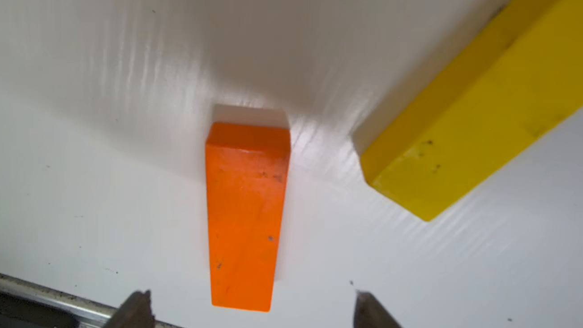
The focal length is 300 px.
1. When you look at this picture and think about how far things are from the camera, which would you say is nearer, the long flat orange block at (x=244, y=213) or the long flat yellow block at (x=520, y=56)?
The long flat yellow block
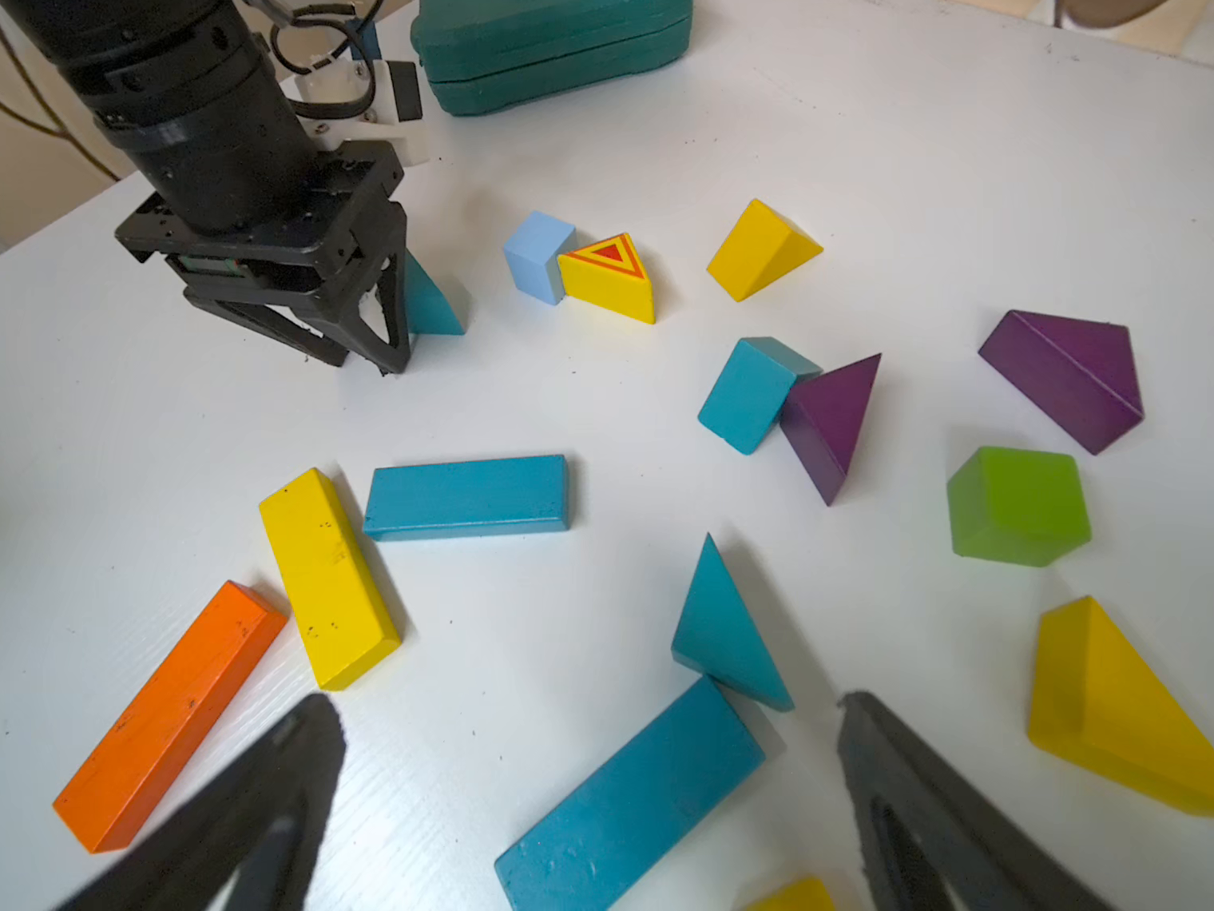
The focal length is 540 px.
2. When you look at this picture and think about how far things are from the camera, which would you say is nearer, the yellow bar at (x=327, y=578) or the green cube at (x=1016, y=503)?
The green cube
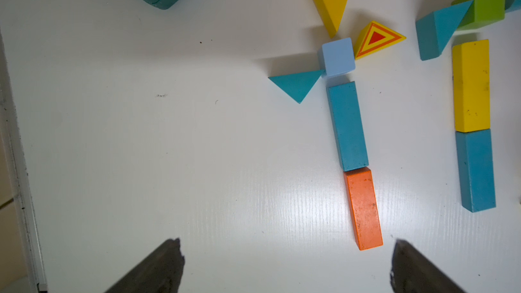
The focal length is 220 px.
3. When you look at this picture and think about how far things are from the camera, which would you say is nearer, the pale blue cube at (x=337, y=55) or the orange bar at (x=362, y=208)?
The pale blue cube
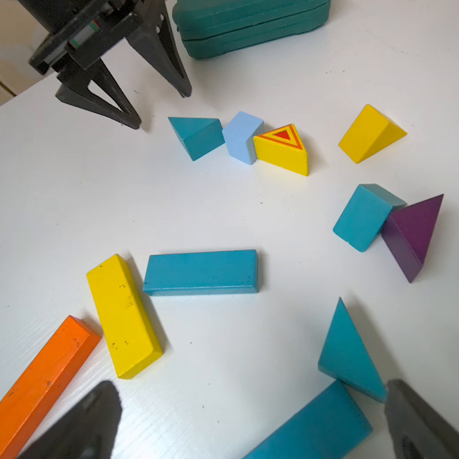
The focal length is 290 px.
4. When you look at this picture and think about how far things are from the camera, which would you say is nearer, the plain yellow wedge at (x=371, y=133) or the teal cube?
The teal cube
